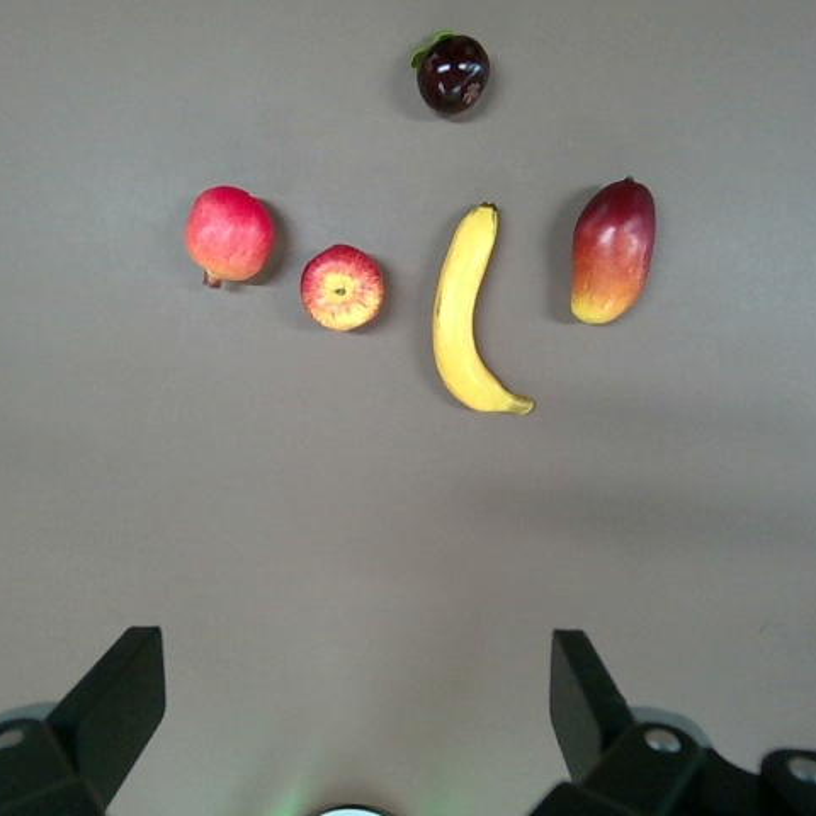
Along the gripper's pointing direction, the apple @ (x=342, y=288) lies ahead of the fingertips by 0.407 m.
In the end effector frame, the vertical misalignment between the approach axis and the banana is 0.055 m up.
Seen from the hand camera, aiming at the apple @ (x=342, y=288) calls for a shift up.
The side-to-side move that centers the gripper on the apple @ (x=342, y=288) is 0.037 m to the left.
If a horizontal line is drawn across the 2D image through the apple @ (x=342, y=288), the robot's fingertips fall below it.
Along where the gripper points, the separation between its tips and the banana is 0.436 m.
